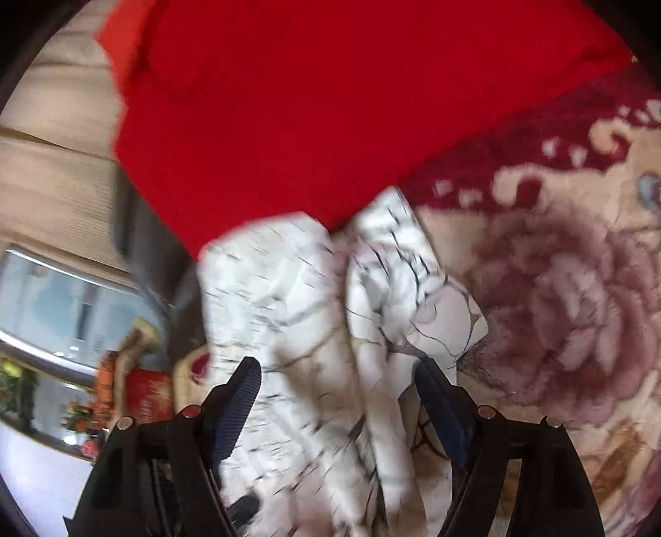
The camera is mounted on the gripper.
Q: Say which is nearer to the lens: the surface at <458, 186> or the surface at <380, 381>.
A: Weighing the surface at <458, 186> against the surface at <380, 381> for camera distance, the nearer is the surface at <380, 381>.
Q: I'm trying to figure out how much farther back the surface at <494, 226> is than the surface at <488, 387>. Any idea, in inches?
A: The depth offset of the surface at <494, 226> relative to the surface at <488, 387> is 1.0 inches.
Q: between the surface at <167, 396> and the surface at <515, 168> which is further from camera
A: Between the surface at <167, 396> and the surface at <515, 168>, the greater distance from the camera belongs to the surface at <167, 396>.
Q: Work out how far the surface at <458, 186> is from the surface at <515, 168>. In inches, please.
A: The surface at <515, 168> lies at a distance from the surface at <458, 186> of about 1.9 inches.
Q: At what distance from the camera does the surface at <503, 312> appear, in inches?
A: The surface at <503, 312> lies at roughly 4.4 inches from the camera.
